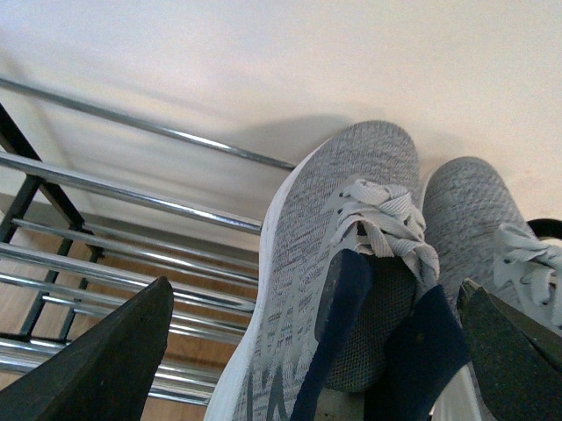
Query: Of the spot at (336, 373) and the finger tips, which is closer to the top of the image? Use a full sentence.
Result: The finger tips are nearer the top of the image than the spot at (336, 373).
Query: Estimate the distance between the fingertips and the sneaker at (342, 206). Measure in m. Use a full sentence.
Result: The sneaker at (342, 206) is located 0.085 m from the end effector's fingertips.
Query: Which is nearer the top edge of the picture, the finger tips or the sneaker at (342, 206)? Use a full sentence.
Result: The sneaker at (342, 206) is nearer the top of the picture than the finger tips.
